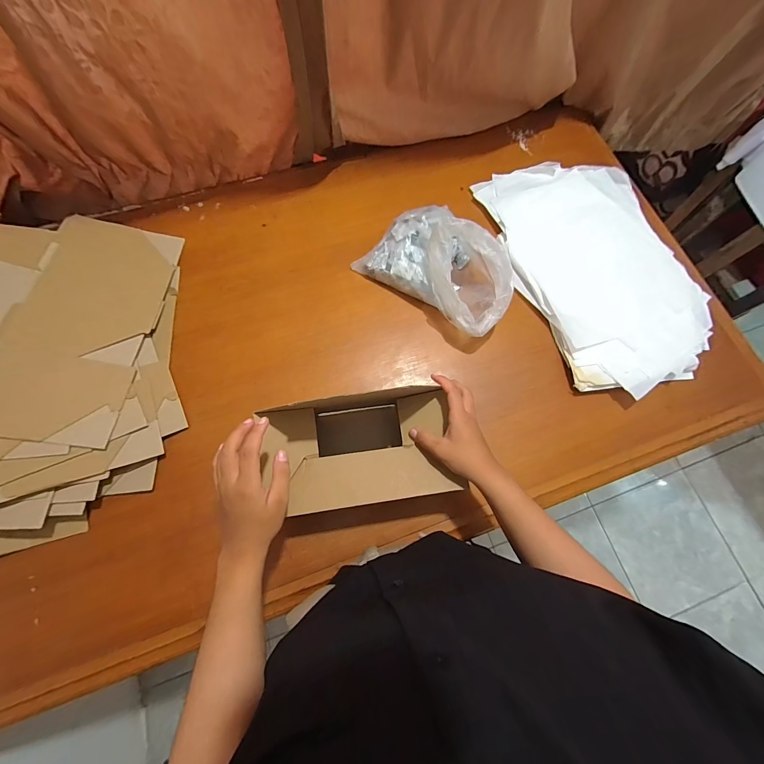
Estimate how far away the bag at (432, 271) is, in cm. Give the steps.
Edges: (385, 232), (510, 303)
Real size: about 24.7 cm
Size in pixels = sqrt((510 - 385)^2 + (303 - 232)^2) = 144 px
Focal length: about 340 px
Depth = focal length * real size / size in pixels = 340 * 24.7 / 144 = 58.3 cm
